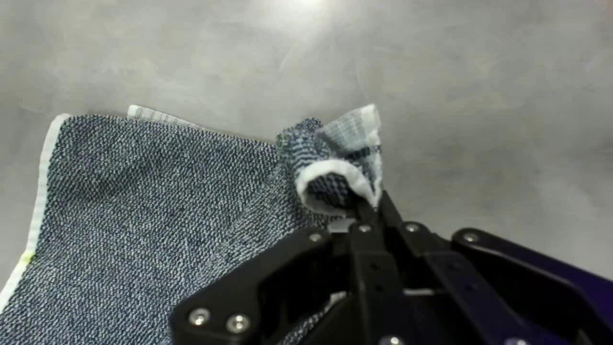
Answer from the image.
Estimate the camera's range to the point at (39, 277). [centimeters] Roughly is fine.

28

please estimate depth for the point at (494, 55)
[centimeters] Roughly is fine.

29

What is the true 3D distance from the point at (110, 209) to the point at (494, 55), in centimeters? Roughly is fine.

34

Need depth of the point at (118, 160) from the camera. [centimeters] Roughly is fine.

29

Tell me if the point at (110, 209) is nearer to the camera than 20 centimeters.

no

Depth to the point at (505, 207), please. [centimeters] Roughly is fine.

27

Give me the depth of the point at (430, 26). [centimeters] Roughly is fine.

30

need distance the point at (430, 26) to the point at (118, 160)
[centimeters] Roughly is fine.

28

